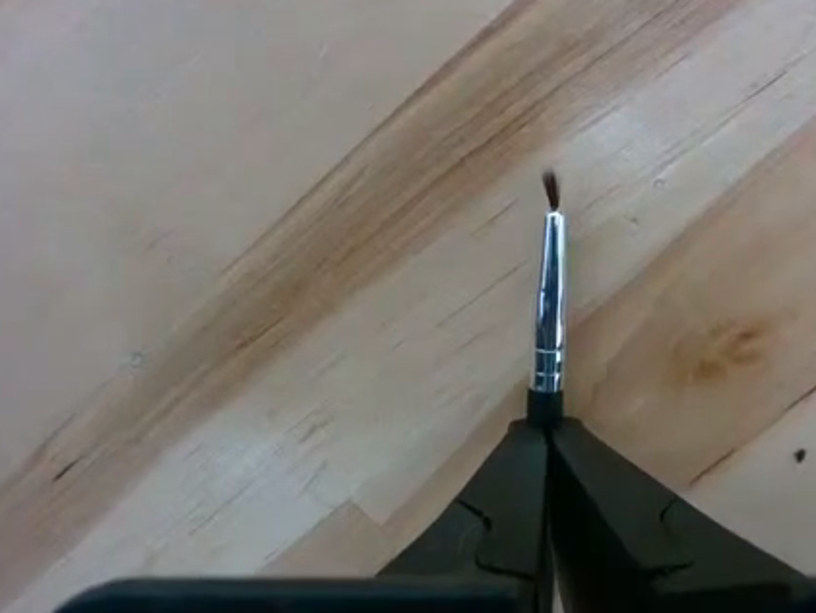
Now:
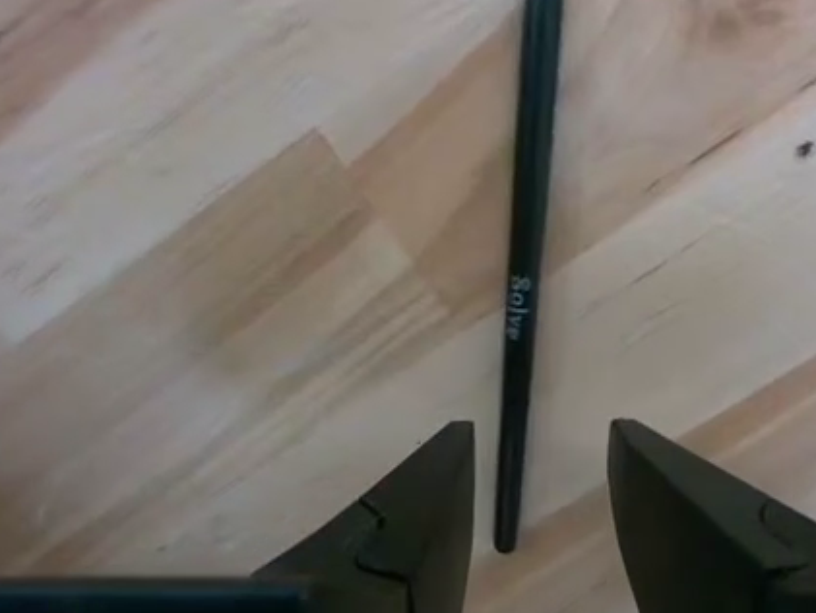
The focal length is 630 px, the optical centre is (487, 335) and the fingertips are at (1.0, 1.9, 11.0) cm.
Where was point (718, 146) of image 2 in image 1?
[717, 463]
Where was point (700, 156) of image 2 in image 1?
[703, 472]
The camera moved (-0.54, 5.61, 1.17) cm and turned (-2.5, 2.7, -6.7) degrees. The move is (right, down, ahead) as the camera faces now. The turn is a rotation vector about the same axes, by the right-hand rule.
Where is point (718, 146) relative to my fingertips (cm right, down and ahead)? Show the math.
In image 1: (717, 463)
Lens distortion: small
With the camera's turn undone = (717, 463) rotated by (2.5, -2.7, 6.7) degrees = (668, 456)
Shift in y = 456 - 146 = 310 px
Pixels from centre = 456 - 335 = 121 px
Depth = (focal length * move down - pixels from centre * move ahead) / shift = (630 * 5.61 - 121 * 1.17) / 310 = (3534.3 - 141.57) / 310 = 3392.73 / 310 = 10.9 cm
Right of the camera = (x - centre x) * depth / focal length = (718 - 487) * 10.9 / 630 = 4.0 cm
Down from the camera = (y - centre y) * depth / focal length = (146 - 335) * 10.9 / 630 = -3.3 cm
Offset = (right, down, depth) - fingertips = (4.0, -3.3, 10.9) - (1.0, 1.9, 11.0) = (3.0, -5.2, -0.1) cm
Between the fingers? no
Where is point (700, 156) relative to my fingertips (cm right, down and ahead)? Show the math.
In image 1: (703, 472)
Lens distortion: small
With the camera's turn undone = (703, 472) rotated by (2.5, -2.7, 6.7) degrees = (653, 464)
Shift in y = 464 - 156 = 308 px
Pixels from centre = 464 - 335 = 129 px
Depth = (focal length * move down - pixels from centre * move ahead) / shift = (630 * 5.61 - 129 * 1.17) / 308 = (3534.3 - 150.93) / 308 = 3383.37 / 308 = 11.0 cm
Right of the camera = (x - centre x) * depth / focal length = (700 - 487) * 11.0 / 630 = 3.7 cm
Down from the camera = (y - centre y) * depth / focal length = (156 - 335) * 11.0 / 630 = -3.1 cm
Offset = (right, down, depth) - fingertips = (3.7, -3.1, 11.0) - (1.0, 1.9, 11.0) = (2.7, -5.0, 0.0) cm
Between the fingers? no
